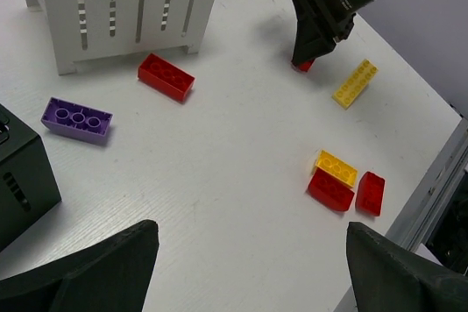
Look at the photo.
Would sliding the red lego near x=157, y=72 rightward in the image start closing the horizontal gap to the purple lego near x=71, y=120?
No.
Splitting the photo down the middle, which half would be safe to throw away if the purple lego near x=71, y=120 is needed, left or right?
Right.
Reading the picture as a north-up map, is the red lego near x=157, y=72 further south than the purple lego near x=71, y=120?
No.
If I add a logo on one half, which half keeps it off the red lego near x=157, y=72, right or left?
Right.
